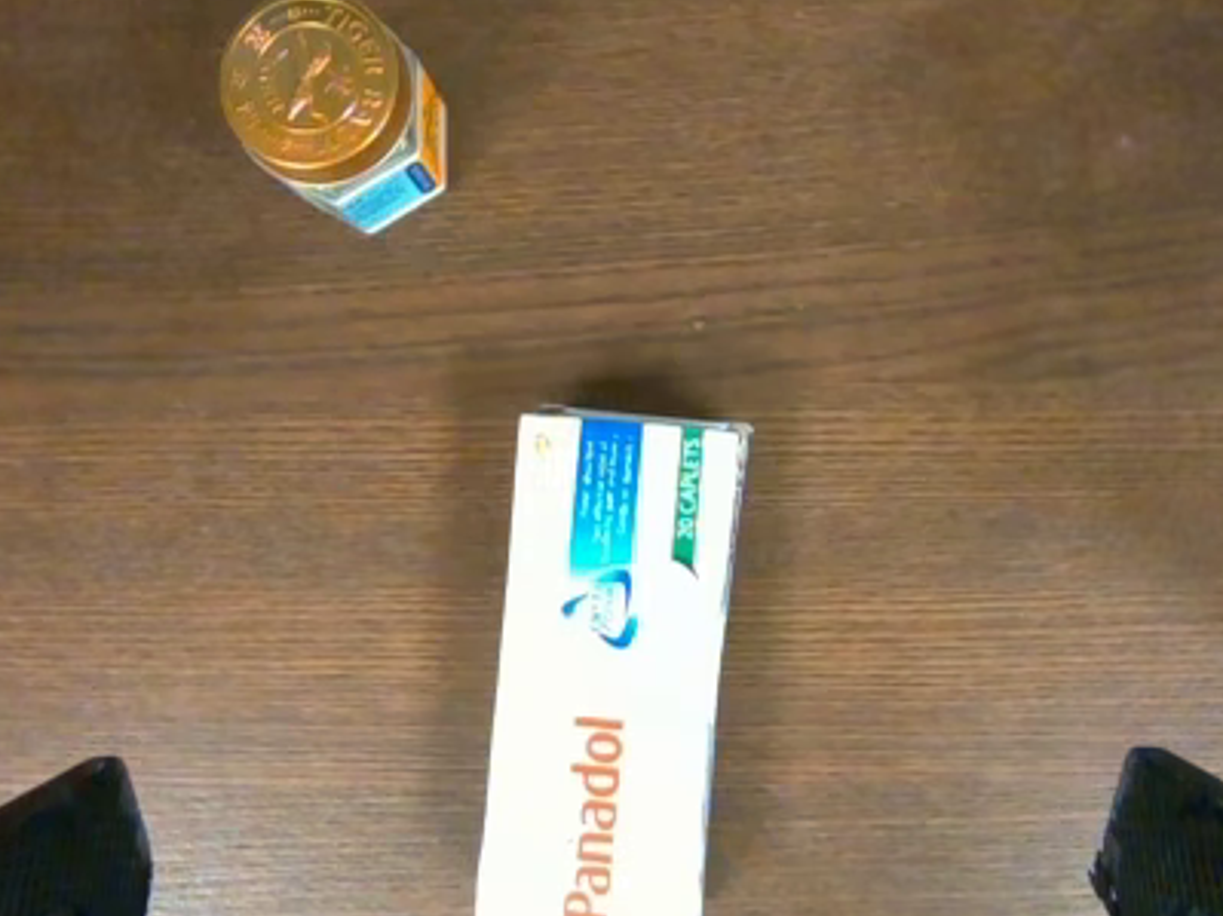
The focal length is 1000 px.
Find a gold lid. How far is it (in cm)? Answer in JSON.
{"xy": [332, 102], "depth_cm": 20.9}
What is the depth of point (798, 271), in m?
0.254
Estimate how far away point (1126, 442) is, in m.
0.249
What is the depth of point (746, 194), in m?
0.256
